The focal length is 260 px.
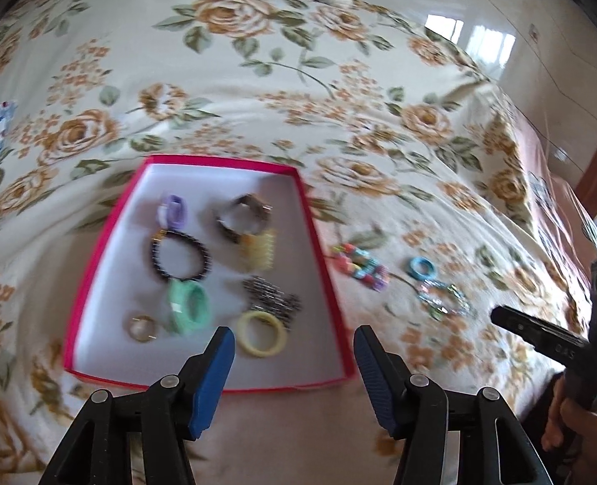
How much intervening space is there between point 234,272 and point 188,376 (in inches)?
6.45

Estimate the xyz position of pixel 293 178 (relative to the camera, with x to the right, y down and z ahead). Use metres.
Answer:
(-0.007, -0.091, 0.354)

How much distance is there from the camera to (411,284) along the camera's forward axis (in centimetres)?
27.0

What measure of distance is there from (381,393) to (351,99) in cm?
62.9

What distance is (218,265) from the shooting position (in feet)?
0.764

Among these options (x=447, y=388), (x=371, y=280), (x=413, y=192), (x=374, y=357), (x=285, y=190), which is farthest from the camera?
(x=413, y=192)

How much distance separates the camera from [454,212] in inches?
16.02

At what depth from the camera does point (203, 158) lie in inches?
12.40

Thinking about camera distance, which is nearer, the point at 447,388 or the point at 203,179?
the point at 447,388

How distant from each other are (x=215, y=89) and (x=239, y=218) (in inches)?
13.51

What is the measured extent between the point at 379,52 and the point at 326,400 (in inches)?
28.73

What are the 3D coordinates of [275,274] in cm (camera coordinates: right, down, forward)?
(-2.1, 3.0, 24.2)

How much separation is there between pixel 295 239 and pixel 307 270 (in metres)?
0.043

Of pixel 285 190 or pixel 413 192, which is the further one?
pixel 413 192

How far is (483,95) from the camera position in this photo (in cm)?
58.6

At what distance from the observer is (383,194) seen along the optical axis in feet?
1.267

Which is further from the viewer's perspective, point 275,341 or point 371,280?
point 371,280

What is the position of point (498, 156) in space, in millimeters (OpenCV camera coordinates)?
(614, -283, 582)

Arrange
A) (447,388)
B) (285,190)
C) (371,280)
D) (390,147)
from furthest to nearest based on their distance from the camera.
(390,147) → (285,190) → (371,280) → (447,388)

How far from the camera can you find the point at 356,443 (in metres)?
0.141

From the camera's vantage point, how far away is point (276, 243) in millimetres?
271

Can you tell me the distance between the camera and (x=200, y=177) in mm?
322

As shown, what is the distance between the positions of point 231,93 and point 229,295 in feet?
1.445
